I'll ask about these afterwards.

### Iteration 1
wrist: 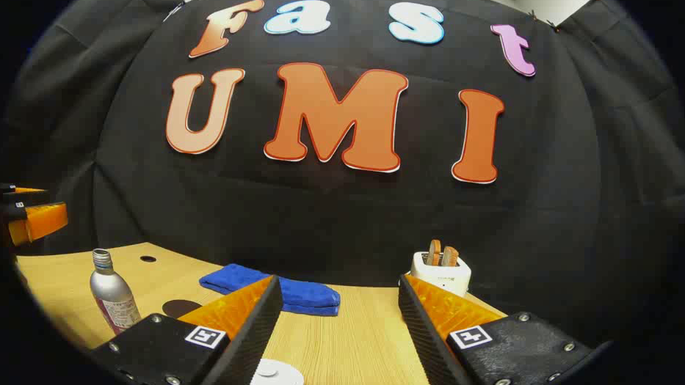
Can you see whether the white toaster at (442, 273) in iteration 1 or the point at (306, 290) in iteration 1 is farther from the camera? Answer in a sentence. That would be the point at (306, 290) in iteration 1.

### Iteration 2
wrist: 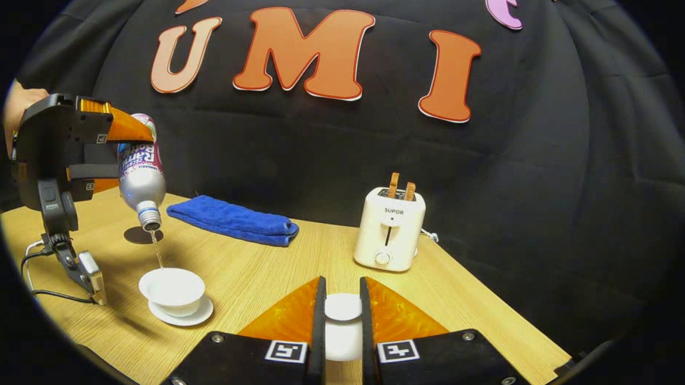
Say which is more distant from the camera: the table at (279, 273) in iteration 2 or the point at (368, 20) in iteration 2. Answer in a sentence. The point at (368, 20) in iteration 2 is further.
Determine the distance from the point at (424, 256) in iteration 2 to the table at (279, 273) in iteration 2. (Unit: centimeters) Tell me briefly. Roughly 33.4cm in a straight line.
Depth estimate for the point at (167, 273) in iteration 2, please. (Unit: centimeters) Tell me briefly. Somewhere near 21.2cm.
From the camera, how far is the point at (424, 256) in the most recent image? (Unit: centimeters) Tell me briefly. 51.8cm from the camera.
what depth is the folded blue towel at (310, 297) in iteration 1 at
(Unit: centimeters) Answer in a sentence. The folded blue towel at (310, 297) in iteration 1 sits about 50.2cm away.
